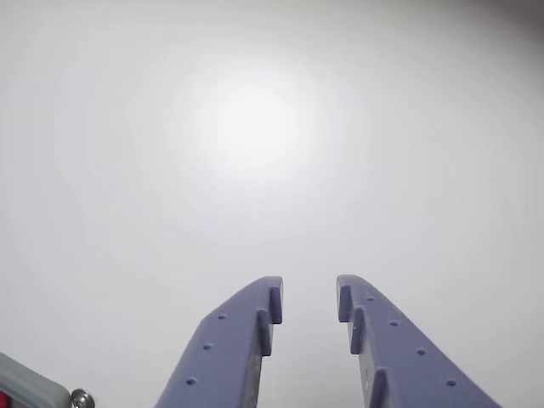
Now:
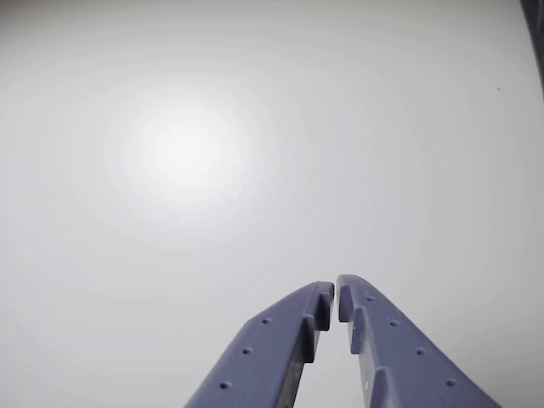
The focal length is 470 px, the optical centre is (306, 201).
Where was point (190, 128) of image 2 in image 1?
[333, 130]
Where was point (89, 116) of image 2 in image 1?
[223, 75]
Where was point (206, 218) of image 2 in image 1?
[323, 227]
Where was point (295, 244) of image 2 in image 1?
[399, 280]
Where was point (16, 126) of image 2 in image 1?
[129, 52]
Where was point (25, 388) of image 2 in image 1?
[50, 333]
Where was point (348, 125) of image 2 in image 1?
[480, 183]
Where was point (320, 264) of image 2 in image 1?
[414, 306]
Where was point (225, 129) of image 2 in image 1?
[368, 145]
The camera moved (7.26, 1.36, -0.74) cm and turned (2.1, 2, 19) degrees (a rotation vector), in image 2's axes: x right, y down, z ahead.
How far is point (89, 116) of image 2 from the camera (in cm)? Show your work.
Same point in image 1: (223, 75)
Lens distortion: too large to triangulate
Depth ~ 30.9 cm
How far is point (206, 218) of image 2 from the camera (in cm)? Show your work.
Same point in image 1: (323, 227)
Lens distortion: small
Without the rotation = (323, 227) rotated by (-2.1, -2, -19) degrees = (317, 240)
Disparity in x = 317 - 206 = 111 px
Pixels from centre = 317 - 306 = 11 px
Depth = (focal length * move right - pixels from centre * move ahead) / disparity = (470 * 7.26 - 11 * (-0.74)) / 111 = (3412.2 - (-8.14)) / 111 = 3420.34 / 111 = 30.8 cm
